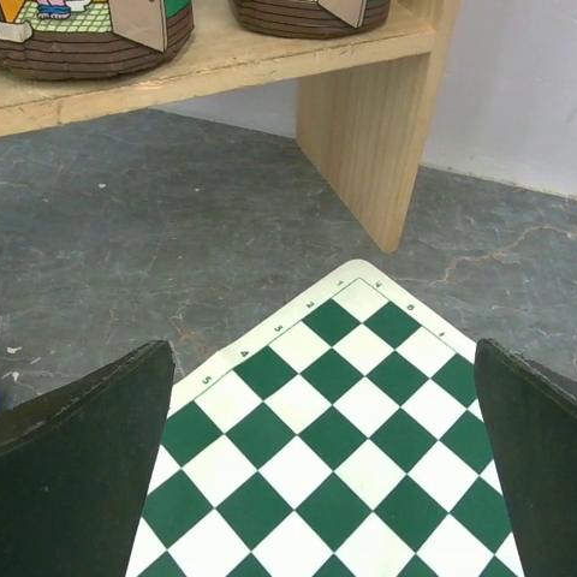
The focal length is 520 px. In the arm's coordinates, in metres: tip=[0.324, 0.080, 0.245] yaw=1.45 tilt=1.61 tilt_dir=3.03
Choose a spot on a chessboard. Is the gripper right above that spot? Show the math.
Chessboard: at (350, 487)
Where the gripper would land: (296, 565)
Gap right in the image ≈ 0.034 m
Gap up in the image ≈ 0.049 m
Image right, in the arm's axes = (cos(yaw), sin(yaw)) = (cos(1.45), sin(1.45)) = (0.121, 0.993)
Image up, in the arm's axes = (-sin(yaw), cos(yaw)) = (-0.993, 0.121)
Move = gap right × image right + gap up × image up = 0.034 × (0.121, 0.993) + 0.049 × (-0.993, 0.121) = (-0.045, 0.040) m
Target = tip + move = (0.324, 0.080) + (-0.045, 0.040) = (0.279, 0.120) m
Length of the move = √((-0.045)² + 0.040²) = 0.060 m
Lined up (within 0.02 m)? 0.060 ≥ 0.02, so no
